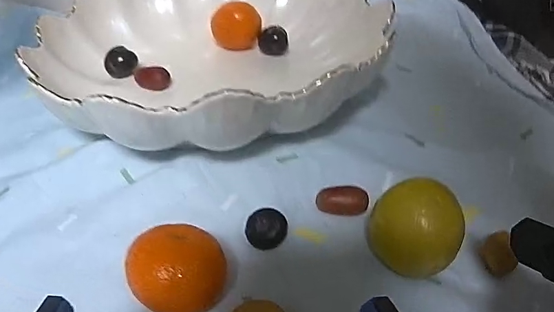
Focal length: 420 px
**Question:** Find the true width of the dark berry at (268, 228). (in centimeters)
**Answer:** 2.1 cm

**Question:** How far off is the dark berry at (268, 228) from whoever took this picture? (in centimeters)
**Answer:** 21.6 cm

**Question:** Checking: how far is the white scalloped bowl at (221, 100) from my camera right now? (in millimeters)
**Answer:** 199 mm

